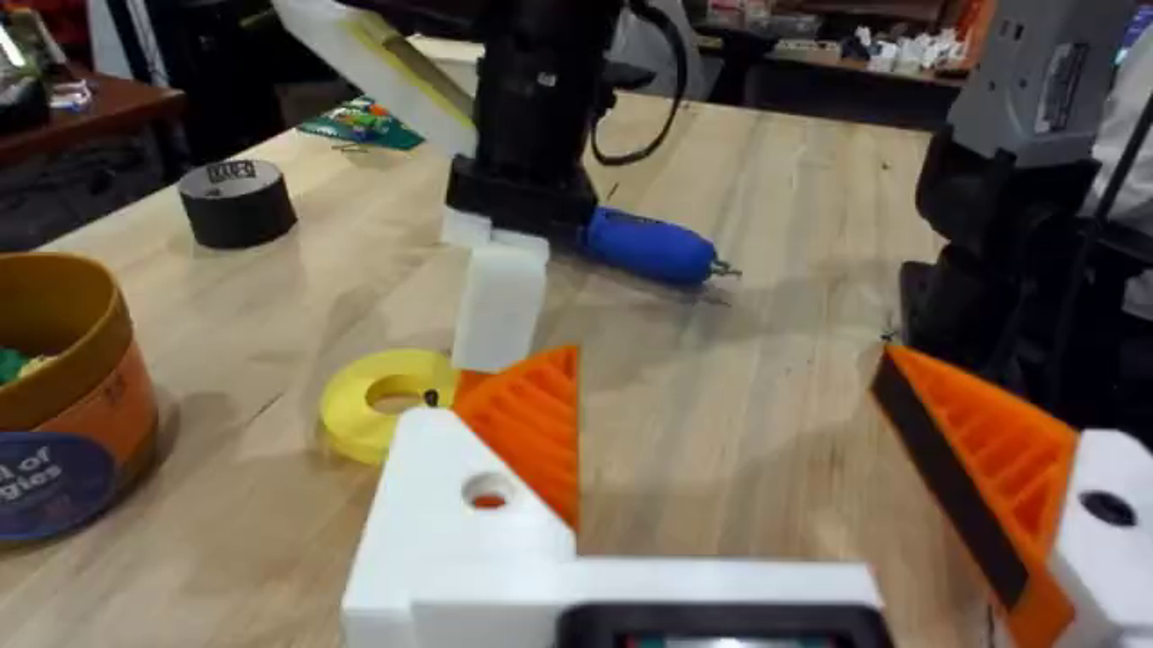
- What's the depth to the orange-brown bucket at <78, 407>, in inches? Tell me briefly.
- The orange-brown bucket at <78, 407> sits 12.1 inches from the camera.
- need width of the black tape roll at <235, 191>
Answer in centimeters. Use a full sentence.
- A grasp on the black tape roll at <235, 191> requires a jaw opening of about 8.2 centimeters.
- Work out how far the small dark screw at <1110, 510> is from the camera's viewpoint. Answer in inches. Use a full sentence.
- Seen from the camera, the small dark screw at <1110, 510> lies at a depth of 5.7 inches.
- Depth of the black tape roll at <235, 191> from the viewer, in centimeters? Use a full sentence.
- The camera is separated from the black tape roll at <235, 191> by 56.3 centimeters.
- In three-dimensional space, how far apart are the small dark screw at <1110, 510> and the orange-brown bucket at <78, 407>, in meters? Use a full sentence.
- Between the small dark screw at <1110, 510> and the orange-brown bucket at <78, 407>, the distance is 0.385 meters.
